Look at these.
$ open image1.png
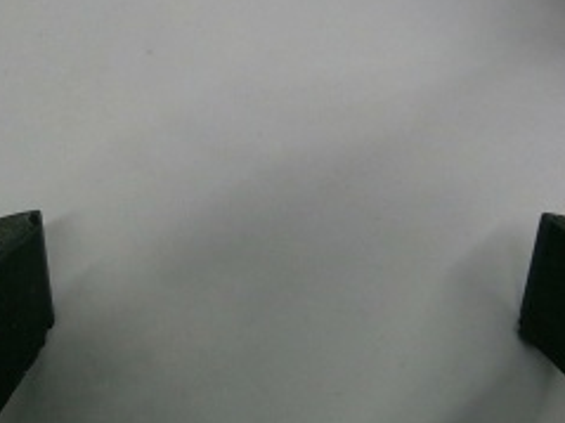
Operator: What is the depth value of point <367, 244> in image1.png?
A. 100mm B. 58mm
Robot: A. 100mm
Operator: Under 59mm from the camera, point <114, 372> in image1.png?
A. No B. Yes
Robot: A. No
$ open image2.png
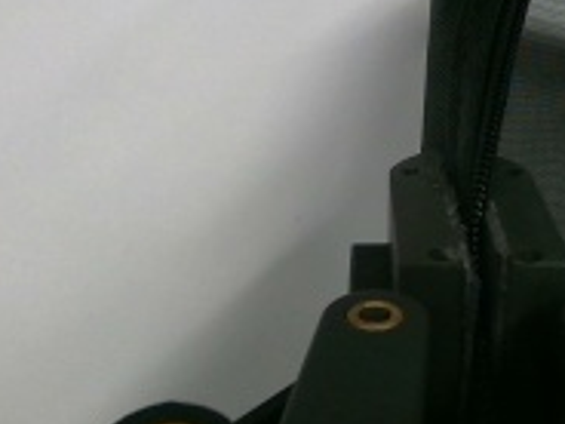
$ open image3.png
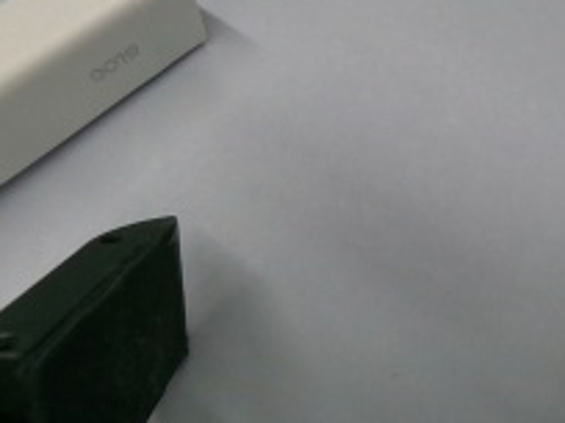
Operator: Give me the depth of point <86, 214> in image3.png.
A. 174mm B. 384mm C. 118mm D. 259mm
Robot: C. 118mm
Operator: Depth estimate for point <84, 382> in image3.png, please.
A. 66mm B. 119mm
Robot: A. 66mm
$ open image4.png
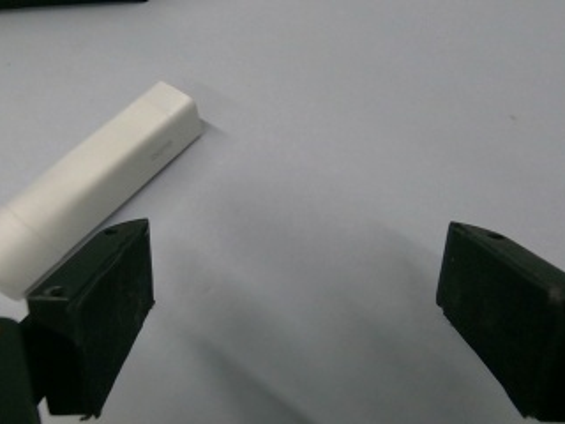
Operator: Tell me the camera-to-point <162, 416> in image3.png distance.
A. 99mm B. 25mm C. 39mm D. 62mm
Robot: A. 99mm
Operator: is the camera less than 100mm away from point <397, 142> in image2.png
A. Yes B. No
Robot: B. No
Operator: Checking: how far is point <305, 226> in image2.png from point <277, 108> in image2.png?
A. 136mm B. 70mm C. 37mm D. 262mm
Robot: C. 37mm
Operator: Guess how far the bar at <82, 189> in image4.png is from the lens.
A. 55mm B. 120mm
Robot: B. 120mm
